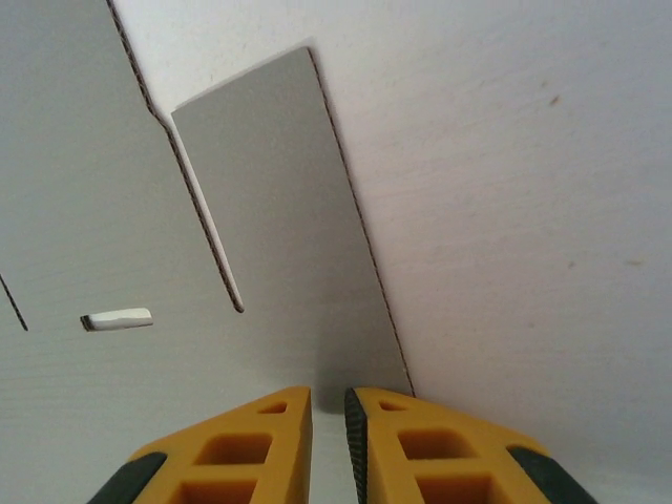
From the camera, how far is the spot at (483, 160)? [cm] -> 6.0 cm or so.
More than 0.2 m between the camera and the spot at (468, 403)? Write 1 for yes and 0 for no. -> 0
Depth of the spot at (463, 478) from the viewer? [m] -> The camera is 0.059 m from the spot at (463, 478).
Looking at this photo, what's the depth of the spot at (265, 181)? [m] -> It's about 0.078 m away.
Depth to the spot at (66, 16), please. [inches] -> It's 3.5 in away.
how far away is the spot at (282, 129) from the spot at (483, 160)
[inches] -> That's roughly 1.4 in.
